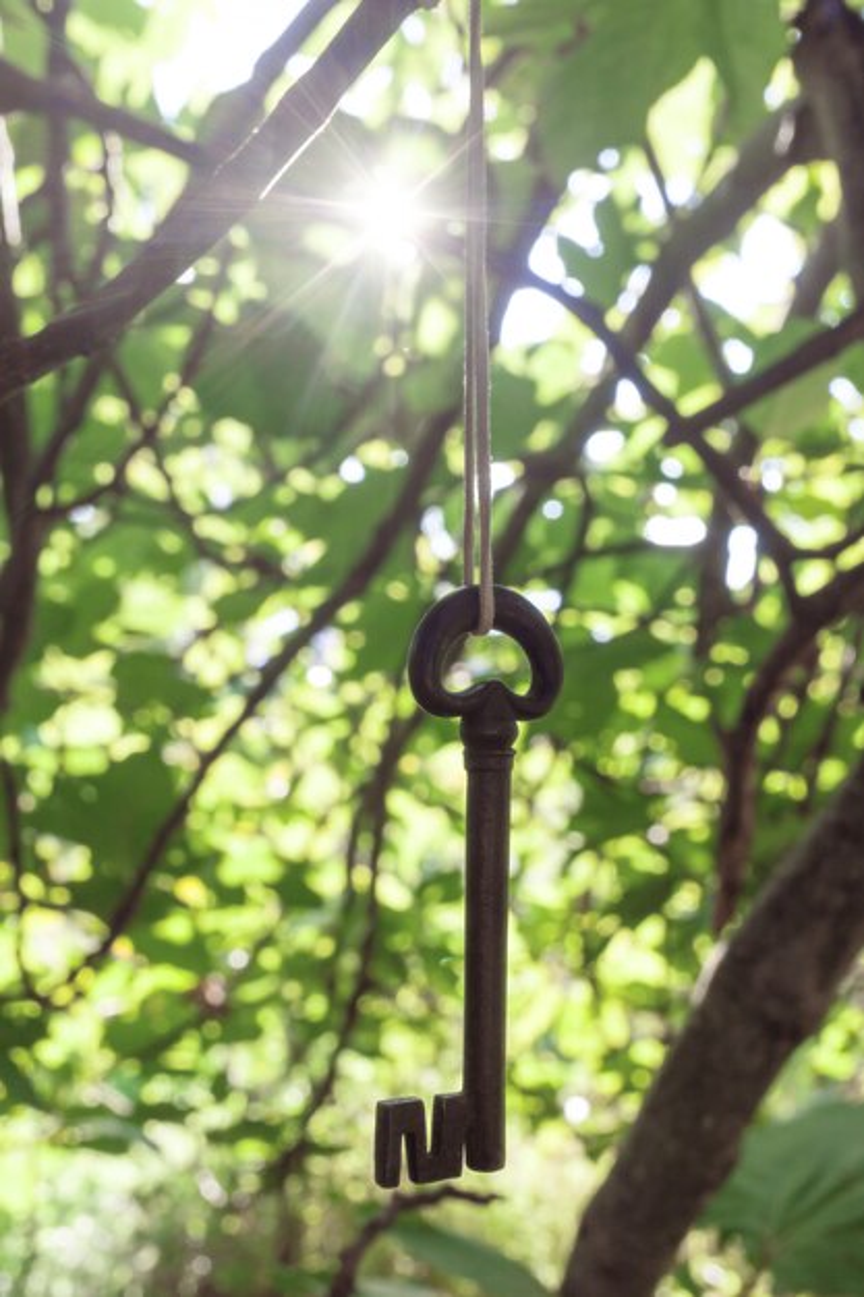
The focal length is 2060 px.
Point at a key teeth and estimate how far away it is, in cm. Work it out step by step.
Location: (415, 1140)
Opposite edges: (376, 1167), (465, 1111)
Apparent size = √((465 - 376)² + (1167 - 1111)²) = 105 px
Actual size ≈ 1.8 cm
Depth = focal length · actual size / apparent size = 2060 · 1.8 / 105 = 35.3 cm
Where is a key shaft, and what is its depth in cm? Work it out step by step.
Location: (483, 885)
Opposite edges: (450, 1175), (496, 587)
Apparent size = √((496 - 450)² + (1175 - 587)²) = 590 px
Actual size ≈ 10.1 cm
Depth = focal length · actual size / apparent size = 2060 · 10.1 / 590 = 35.3 cm
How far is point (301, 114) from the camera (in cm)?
31.2
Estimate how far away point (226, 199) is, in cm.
31.6
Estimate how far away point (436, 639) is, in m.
0.35
